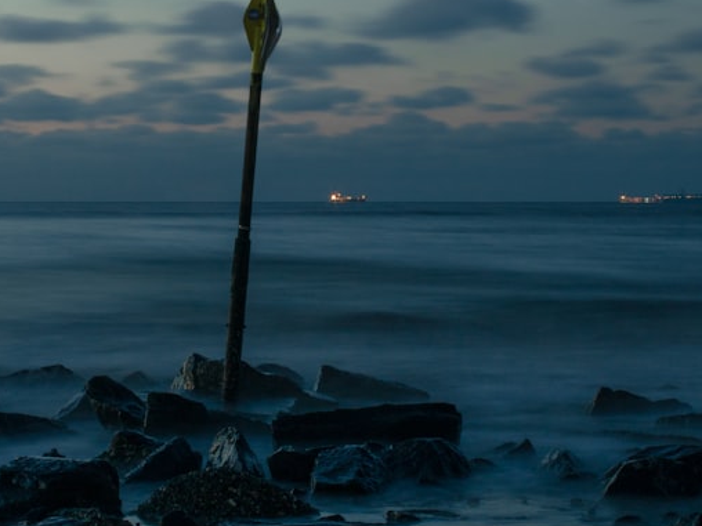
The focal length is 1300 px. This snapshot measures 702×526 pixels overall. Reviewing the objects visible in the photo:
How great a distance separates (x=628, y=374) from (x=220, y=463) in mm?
8491

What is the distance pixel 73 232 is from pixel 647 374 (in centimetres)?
6193

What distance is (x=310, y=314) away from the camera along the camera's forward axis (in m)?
24.0

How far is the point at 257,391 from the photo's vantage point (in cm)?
1306

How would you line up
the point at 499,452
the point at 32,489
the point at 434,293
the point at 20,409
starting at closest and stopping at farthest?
the point at 32,489
the point at 499,452
the point at 20,409
the point at 434,293

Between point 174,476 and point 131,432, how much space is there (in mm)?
1114

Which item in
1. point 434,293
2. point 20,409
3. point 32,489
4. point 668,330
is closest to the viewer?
point 32,489

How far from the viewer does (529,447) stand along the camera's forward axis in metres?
10.1

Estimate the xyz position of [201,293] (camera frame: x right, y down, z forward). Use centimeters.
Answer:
(-330, 67, 2853)

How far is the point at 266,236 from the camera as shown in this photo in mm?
73916

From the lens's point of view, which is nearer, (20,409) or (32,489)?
(32,489)

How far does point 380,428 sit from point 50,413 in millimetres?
3655

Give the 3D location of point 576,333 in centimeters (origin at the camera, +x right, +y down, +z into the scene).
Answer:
(356, 111, 2105)

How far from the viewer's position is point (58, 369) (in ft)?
46.9

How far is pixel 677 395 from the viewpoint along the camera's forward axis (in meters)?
14.4

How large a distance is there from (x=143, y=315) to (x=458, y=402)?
10751 millimetres

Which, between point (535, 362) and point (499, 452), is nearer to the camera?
point (499, 452)

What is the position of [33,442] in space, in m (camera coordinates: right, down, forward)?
(-2.53, 1.44, 10.28)

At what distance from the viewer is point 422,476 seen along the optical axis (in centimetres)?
875

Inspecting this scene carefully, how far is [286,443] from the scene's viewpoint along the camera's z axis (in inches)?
401

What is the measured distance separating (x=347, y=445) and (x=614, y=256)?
129ft

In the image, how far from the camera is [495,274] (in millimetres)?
36553

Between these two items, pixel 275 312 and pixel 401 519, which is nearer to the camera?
pixel 401 519
